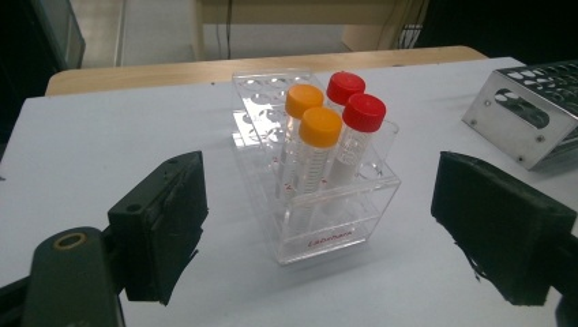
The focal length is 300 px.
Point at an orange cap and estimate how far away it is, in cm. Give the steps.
Pixel: (319, 128)
Endpoints: (302, 122), (339, 132)
Apparent size = sqrt((339 - 302)**2 + (132 - 122)**2) = 38 px
True size ~ 1.9 cm
Distance from the camera = focal length * true size / apparent size = 300 * 1.9 / 38 = 15.0 cm
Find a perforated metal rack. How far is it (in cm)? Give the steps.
Pixel: (522, 112)
Endpoints: (517, 68), (529, 168)
Apparent size = sqrt((529 - 517)**2 + (168 - 68)**2) = 101 px
True size ~ 12.1 cm
Distance from the camera = focal length * true size / apparent size = 300 * 12.1 / 101 = 35.9 cm
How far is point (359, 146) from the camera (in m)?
0.16
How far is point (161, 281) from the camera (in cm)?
6.8
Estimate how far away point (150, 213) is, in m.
0.06
